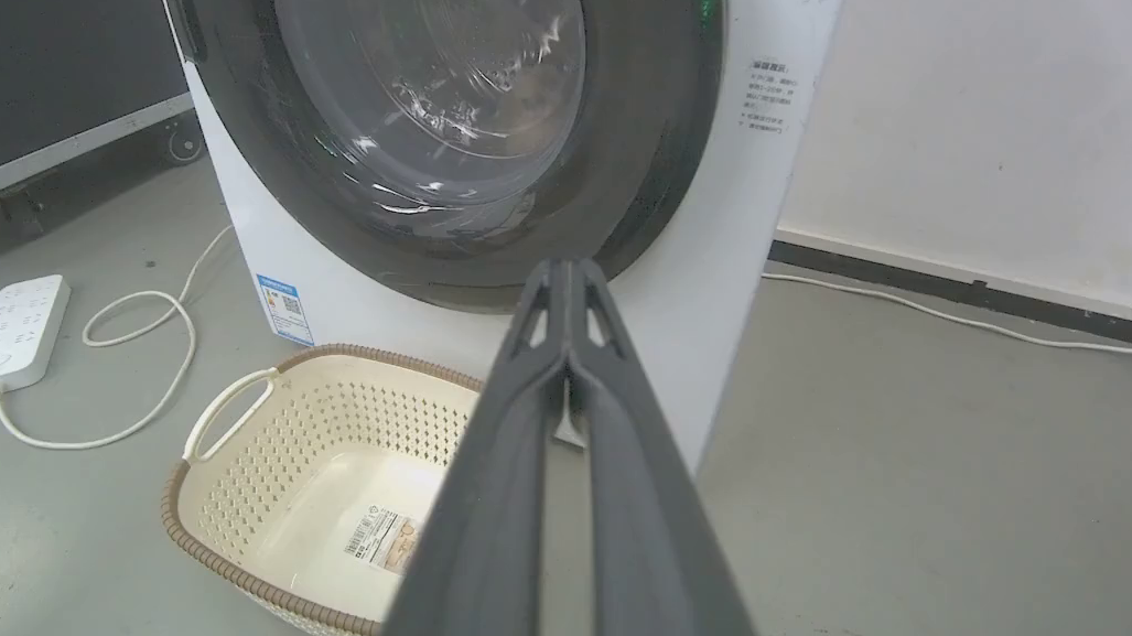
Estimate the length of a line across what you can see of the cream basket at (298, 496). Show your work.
Physical size ≈ 25.4 cm
Opposite edges: (255, 600), (362, 347)
Size in pixels = √((362 − 255)² + (600 − 347)²) = 275 px
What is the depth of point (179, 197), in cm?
117.7
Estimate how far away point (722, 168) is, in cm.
39.9
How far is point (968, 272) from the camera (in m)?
0.89
